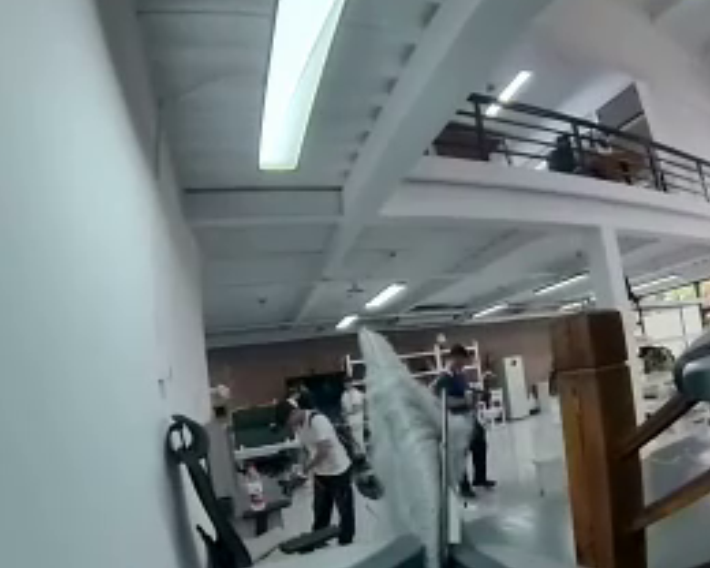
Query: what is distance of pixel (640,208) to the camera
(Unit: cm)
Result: 369.3
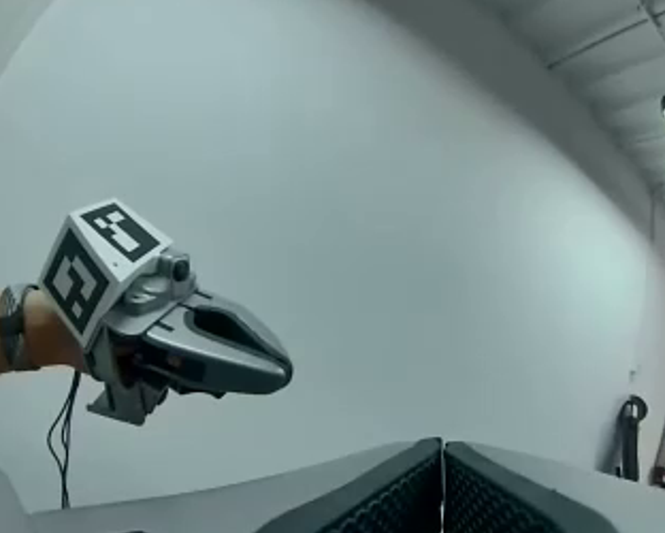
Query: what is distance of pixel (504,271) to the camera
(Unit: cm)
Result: 101.2
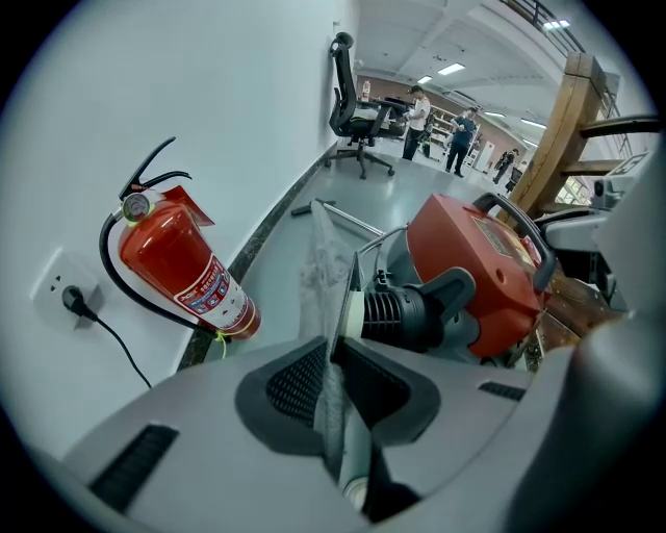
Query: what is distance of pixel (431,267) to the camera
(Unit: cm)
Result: 14.6
